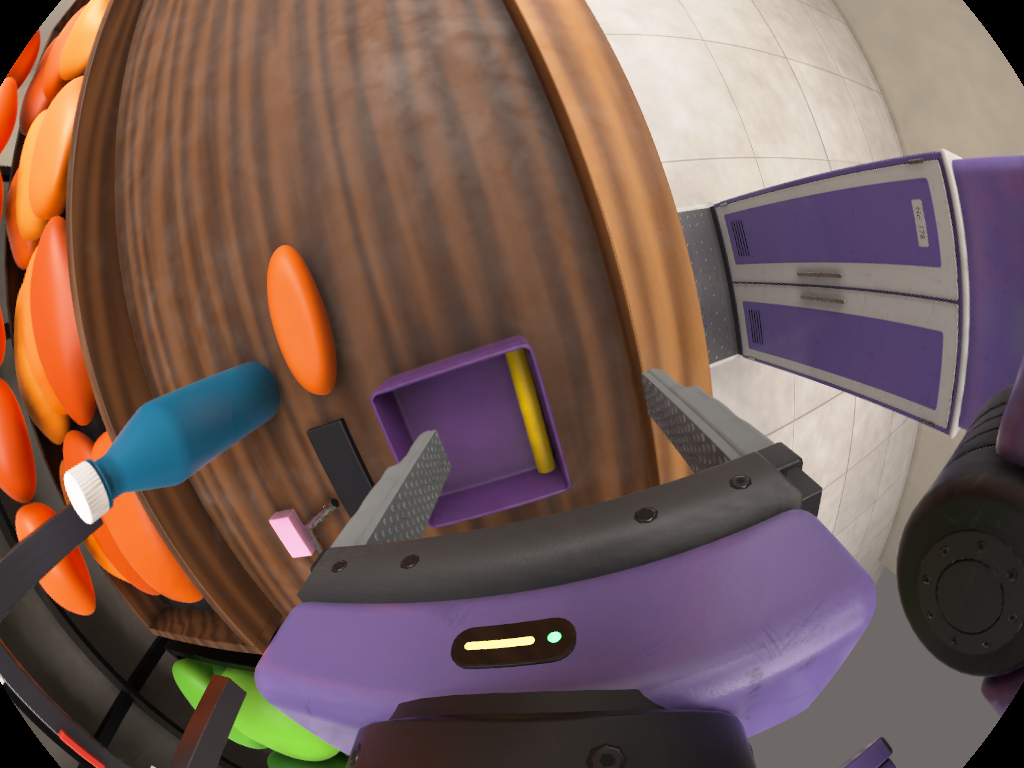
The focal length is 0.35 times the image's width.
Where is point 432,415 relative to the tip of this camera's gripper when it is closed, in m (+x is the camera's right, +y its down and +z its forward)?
(-0.082, 0.006, 0.107)

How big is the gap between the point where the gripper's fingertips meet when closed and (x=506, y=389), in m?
0.109

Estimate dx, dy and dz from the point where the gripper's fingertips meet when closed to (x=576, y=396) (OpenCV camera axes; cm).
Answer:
(3.9, -1.0, 11.7)

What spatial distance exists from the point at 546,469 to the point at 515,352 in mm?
103

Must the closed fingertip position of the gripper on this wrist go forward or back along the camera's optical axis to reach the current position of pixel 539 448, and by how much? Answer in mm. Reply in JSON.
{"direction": "forward", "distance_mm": 105}

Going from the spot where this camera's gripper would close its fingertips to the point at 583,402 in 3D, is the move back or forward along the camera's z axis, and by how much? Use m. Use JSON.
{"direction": "forward", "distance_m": 0.119}

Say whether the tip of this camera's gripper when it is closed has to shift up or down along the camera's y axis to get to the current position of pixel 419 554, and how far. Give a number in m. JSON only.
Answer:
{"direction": "down", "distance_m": 0.018}

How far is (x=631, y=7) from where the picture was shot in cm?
81.5

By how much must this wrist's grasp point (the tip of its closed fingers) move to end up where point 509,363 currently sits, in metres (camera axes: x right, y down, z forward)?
(-0.018, -0.036, 0.089)

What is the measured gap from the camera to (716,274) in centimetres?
94.1

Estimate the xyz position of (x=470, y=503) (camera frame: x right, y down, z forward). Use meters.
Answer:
(-0.035, 0.100, 0.285)

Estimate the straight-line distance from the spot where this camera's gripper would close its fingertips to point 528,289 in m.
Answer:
0.132

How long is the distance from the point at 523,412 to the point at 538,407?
0.49 inches

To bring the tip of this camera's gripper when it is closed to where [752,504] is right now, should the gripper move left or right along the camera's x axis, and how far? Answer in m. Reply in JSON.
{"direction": "right", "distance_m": 0.028}

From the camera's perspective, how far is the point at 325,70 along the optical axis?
205 millimetres

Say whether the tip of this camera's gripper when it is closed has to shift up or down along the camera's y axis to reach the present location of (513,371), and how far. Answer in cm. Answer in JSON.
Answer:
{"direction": "up", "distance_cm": 3.0}

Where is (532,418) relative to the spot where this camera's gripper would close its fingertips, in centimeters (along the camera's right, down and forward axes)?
(0.0, 0.7, 9.8)

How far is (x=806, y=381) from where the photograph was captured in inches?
50.51

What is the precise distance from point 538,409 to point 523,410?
1.2 cm

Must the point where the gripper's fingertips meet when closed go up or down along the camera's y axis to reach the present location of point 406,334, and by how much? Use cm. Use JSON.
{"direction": "up", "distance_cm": 6.0}
